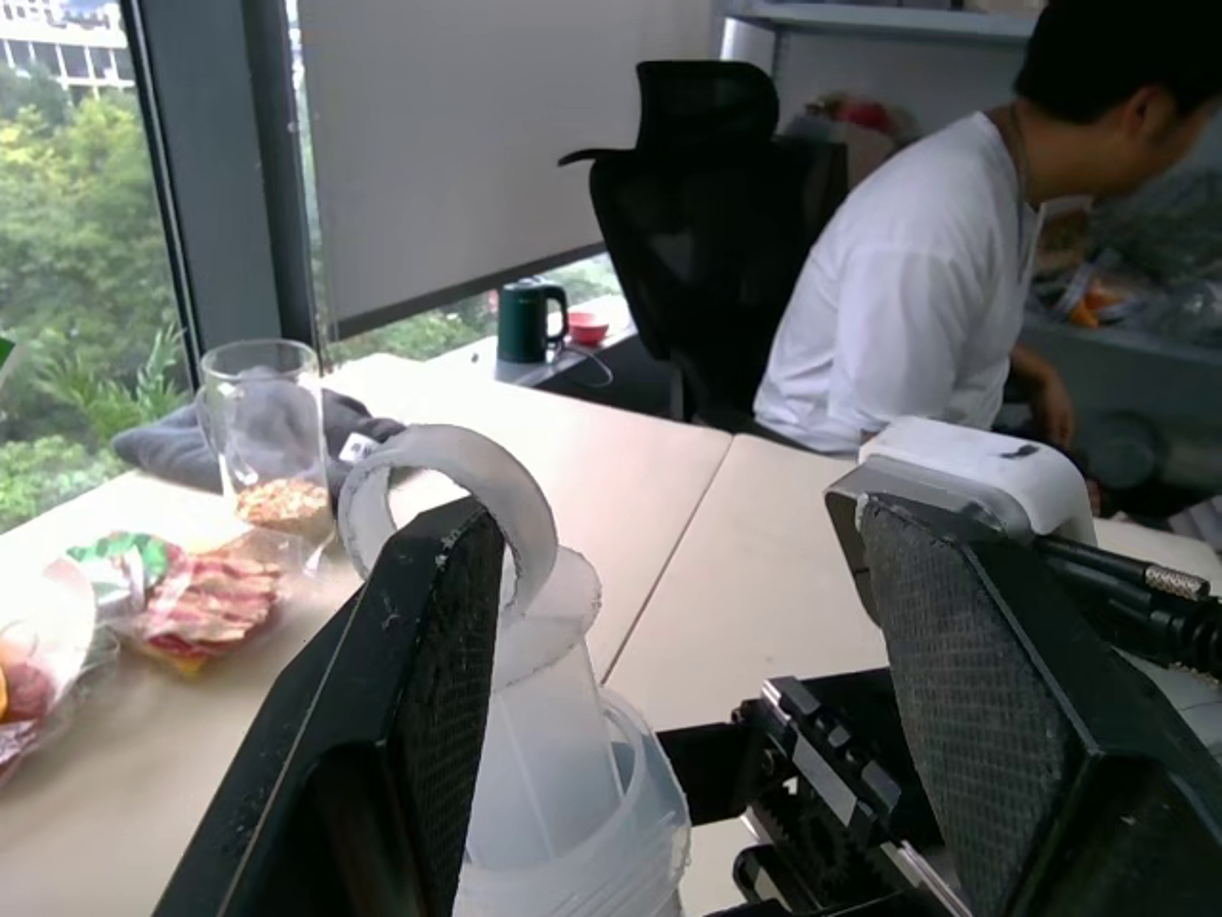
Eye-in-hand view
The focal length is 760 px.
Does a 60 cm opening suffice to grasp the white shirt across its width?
Yes.

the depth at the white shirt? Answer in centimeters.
83.5 cm.

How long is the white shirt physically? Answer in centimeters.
39.2 cm.

